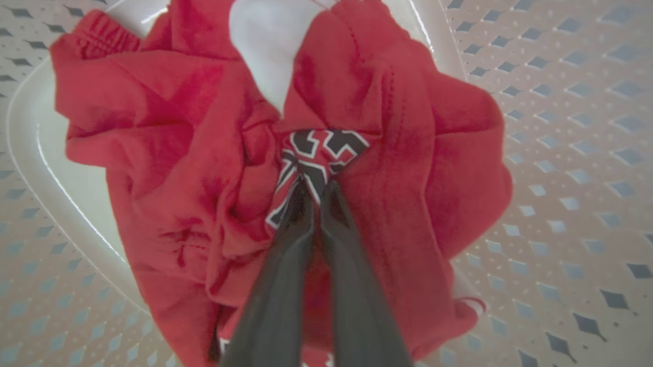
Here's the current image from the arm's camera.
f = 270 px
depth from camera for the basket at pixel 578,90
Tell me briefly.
The camera sees the basket at pixel 578,90 at a depth of 11.0 cm.

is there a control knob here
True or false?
False

